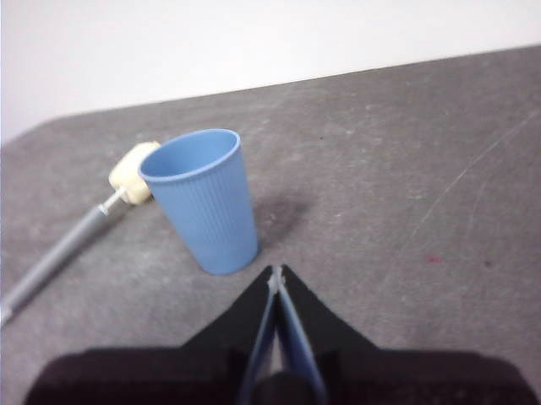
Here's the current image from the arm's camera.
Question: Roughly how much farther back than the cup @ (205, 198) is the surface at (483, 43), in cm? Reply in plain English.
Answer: The extra depth of the surface at (483, 43) over the cup @ (205, 198) is 36.5cm.

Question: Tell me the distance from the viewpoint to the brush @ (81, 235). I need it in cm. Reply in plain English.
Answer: The distance between the lens and the brush @ (81, 235) is 41.5cm.

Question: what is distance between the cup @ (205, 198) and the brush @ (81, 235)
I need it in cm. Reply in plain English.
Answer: Straight-line distance, the cup @ (205, 198) to the brush @ (81, 235): 21.2cm.

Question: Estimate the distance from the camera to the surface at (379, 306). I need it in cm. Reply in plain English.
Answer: The surface at (379, 306) is at a depth of 26.5cm.

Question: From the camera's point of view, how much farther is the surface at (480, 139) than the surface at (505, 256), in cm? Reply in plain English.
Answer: The extra depth of the surface at (480, 139) over the surface at (505, 256) is 14.0cm.

